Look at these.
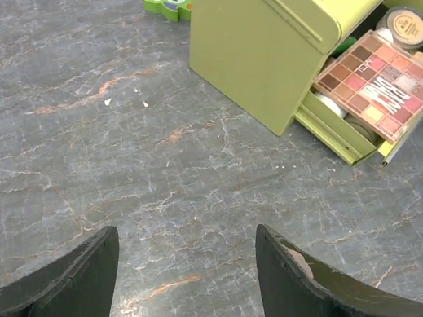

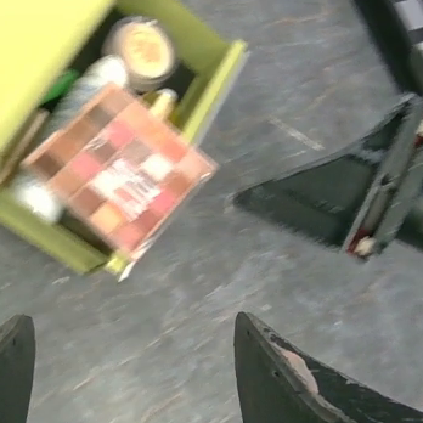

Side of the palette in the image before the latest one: right.
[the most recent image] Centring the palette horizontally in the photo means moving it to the right.
